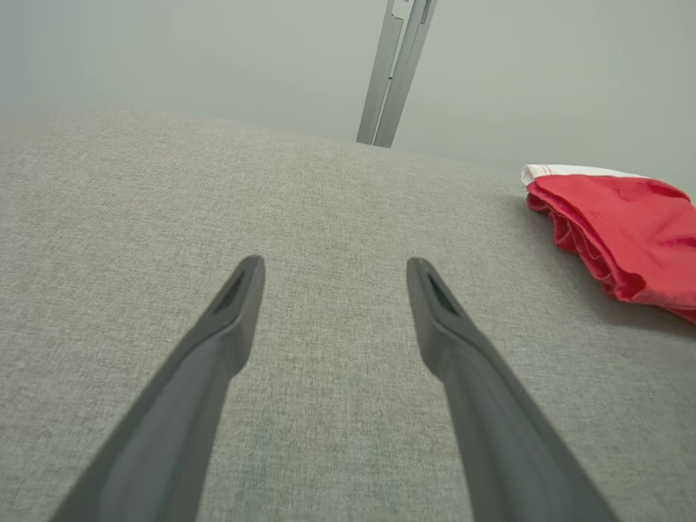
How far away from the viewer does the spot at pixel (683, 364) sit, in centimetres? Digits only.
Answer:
23.1
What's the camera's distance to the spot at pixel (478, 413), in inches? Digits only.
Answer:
2.6
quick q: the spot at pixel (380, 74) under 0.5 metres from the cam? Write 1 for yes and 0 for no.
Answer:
0
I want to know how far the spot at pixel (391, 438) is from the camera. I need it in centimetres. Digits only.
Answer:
16.1
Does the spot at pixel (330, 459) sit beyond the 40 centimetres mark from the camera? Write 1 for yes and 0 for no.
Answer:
0
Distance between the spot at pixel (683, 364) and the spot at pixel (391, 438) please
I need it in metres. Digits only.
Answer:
0.207
